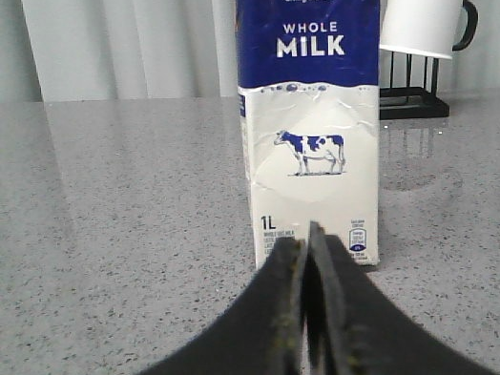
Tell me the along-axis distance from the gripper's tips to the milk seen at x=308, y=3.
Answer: About 6.1 inches, forward only.
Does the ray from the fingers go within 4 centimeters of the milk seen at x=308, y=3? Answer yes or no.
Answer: no
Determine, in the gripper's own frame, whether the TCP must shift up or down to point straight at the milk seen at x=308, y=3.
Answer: The gripper should go up.
